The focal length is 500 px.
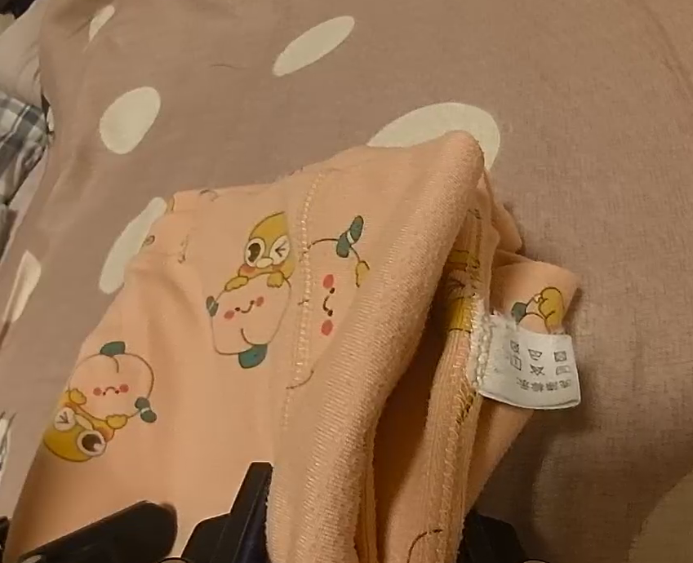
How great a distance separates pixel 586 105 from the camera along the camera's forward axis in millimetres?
169

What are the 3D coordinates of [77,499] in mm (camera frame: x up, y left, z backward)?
(-72, 94, -144)

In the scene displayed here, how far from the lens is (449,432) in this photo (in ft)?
0.27

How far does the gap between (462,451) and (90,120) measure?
478 mm

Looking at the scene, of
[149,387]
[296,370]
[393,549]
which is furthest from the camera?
[149,387]

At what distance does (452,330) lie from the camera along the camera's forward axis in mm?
88

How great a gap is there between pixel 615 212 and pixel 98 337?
18.8cm

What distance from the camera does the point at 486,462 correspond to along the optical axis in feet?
0.28

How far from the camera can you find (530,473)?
0.11 metres

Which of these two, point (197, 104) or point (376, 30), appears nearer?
point (376, 30)

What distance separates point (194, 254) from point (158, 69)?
0.32m

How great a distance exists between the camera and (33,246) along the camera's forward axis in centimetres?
41.2

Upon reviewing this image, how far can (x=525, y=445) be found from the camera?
0.11 meters

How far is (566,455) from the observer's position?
0.11 m

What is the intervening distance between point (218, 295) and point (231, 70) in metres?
0.28

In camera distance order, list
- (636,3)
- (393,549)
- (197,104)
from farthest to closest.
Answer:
(197,104) > (636,3) > (393,549)

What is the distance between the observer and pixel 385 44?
27.6cm

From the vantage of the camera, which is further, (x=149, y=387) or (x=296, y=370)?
(x=149, y=387)

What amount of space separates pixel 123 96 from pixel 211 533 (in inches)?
17.74

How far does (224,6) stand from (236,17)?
2.2 cm

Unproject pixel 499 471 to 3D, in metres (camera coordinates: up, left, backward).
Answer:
(-0.046, -0.038, -0.112)

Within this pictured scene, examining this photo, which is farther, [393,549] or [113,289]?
[113,289]

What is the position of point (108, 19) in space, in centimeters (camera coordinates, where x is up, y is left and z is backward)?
(29.5, 25.8, -45.6)
